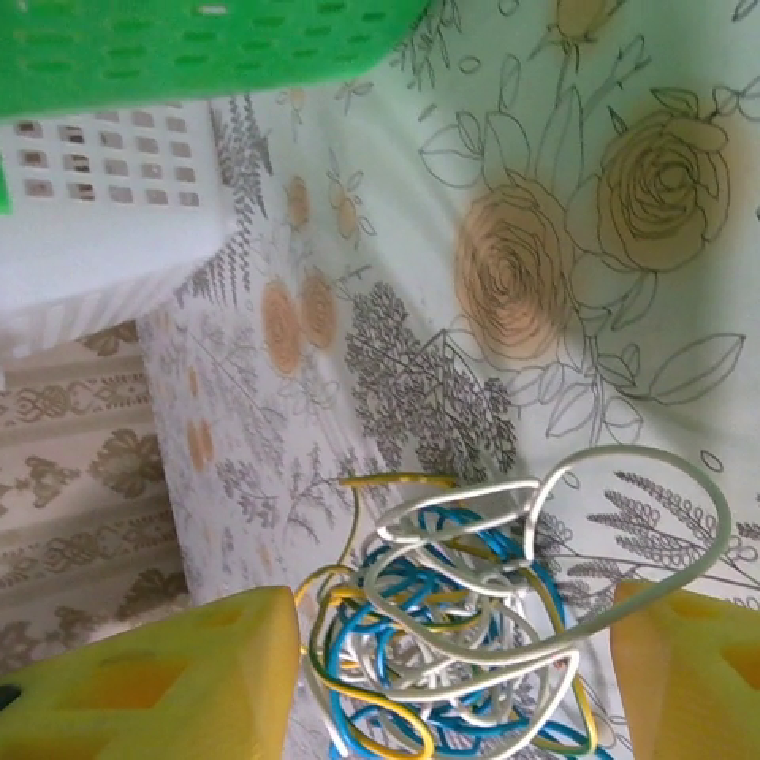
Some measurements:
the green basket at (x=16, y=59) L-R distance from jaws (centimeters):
left by 6.7
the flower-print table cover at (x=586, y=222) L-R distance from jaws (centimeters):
right by 2.6
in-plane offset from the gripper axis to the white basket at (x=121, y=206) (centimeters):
left by 12.6 and up by 3.2
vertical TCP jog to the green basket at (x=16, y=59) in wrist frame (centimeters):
up by 7.7
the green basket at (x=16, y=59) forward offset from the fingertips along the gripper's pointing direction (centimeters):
3.7
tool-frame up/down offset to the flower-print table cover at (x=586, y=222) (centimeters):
up by 4.9
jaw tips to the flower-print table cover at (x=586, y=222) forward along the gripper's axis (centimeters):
4.9
